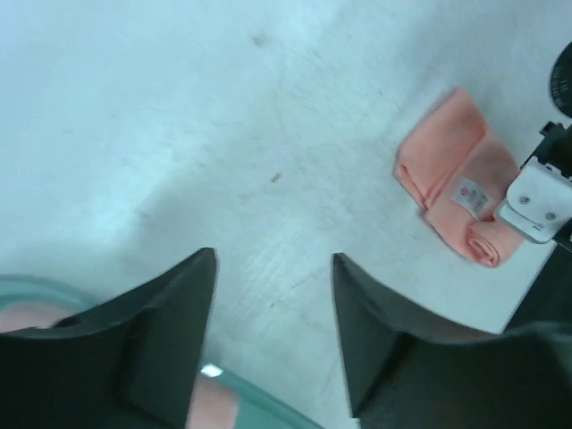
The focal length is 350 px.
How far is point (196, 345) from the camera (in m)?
0.12
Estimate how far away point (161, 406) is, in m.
0.09
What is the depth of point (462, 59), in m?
0.40
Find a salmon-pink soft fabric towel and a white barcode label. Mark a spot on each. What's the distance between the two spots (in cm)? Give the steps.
Salmon-pink soft fabric towel: pixel (458, 170), depth ~ 40.6 cm
White barcode label: pixel (471, 197), depth ~ 39.9 cm
Gap across the image ~ 3.4 cm
Depth gap = 40.6 - 39.9 = 0.7 cm
Distance = sqrt(gap across the image**2 + depth gap**2) = sqrt(3.4**2 + 0.7**2) = 3.5 cm
